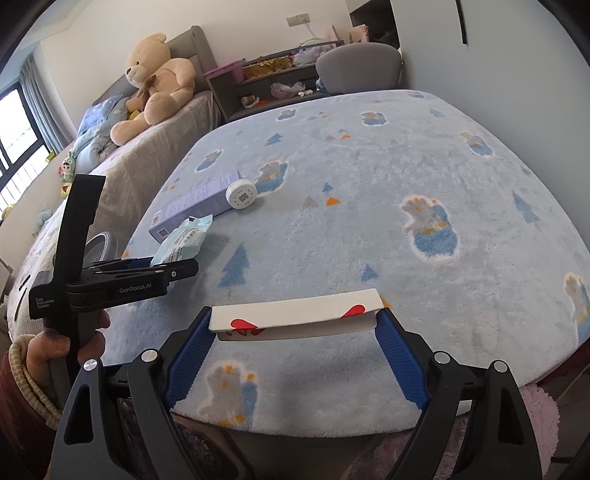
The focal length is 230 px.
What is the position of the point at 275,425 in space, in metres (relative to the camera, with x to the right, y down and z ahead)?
(-0.014, 0.128, 0.121)

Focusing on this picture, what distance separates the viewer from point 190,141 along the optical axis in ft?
3.728

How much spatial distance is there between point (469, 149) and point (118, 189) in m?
1.032

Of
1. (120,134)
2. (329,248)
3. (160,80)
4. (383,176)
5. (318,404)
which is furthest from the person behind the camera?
(160,80)

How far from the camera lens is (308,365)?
0.147 m

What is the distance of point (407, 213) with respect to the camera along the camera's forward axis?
215mm

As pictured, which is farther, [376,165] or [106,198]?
[106,198]

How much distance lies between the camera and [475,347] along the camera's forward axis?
0.115 m

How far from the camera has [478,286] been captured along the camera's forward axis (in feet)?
0.468

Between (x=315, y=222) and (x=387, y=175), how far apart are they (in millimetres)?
114

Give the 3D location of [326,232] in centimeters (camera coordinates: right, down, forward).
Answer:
(3.1, -0.7, 22.7)

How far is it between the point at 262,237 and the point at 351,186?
0.395ft

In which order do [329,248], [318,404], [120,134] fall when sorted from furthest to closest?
[120,134] → [329,248] → [318,404]

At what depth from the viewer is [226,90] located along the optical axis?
1.224 metres

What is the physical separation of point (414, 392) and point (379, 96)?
2.054ft

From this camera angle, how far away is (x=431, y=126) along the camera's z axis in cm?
33.0

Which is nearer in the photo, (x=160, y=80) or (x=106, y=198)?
(x=106, y=198)

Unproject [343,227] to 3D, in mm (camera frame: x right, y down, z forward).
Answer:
(48, -13, 226)

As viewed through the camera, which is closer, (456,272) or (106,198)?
(456,272)

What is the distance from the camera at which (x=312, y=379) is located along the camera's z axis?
140 millimetres

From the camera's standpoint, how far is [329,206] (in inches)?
9.88

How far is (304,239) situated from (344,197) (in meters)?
0.072

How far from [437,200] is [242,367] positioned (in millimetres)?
251
